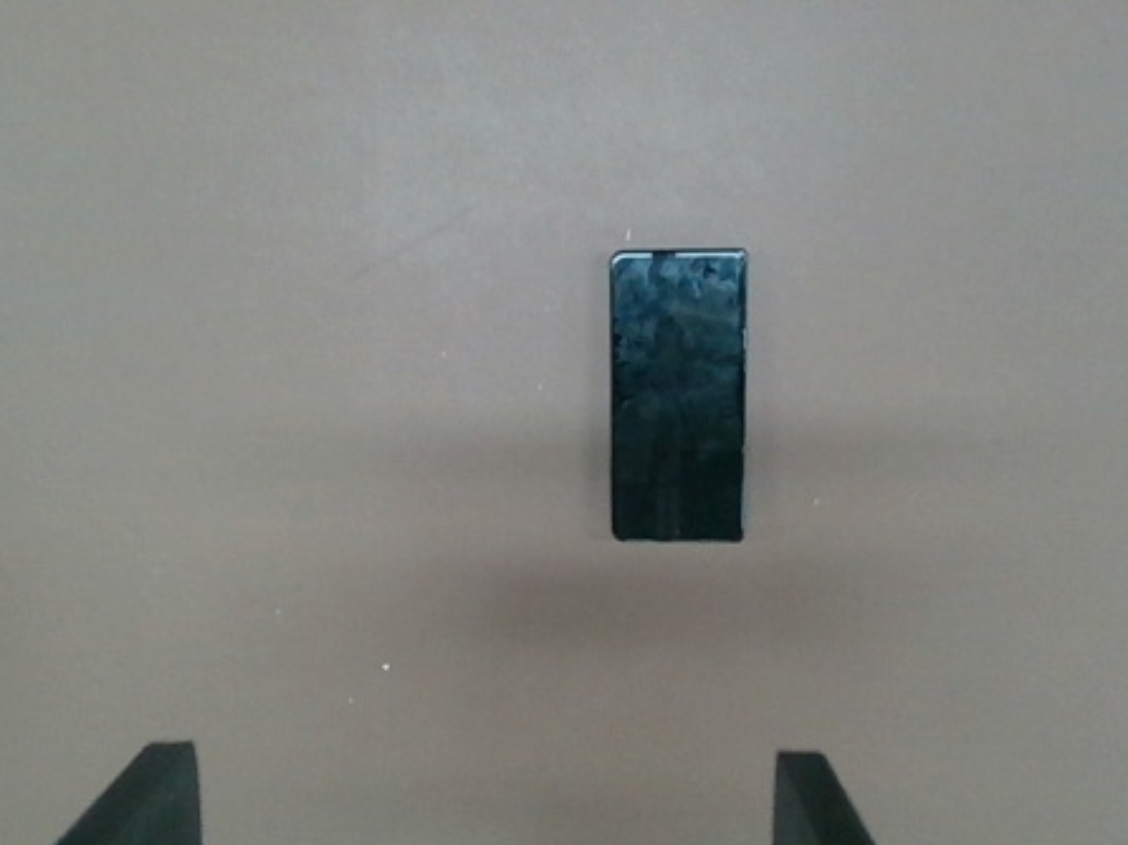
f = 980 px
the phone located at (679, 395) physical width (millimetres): 71
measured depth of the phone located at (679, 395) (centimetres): 52.3
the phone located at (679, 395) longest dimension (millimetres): 154
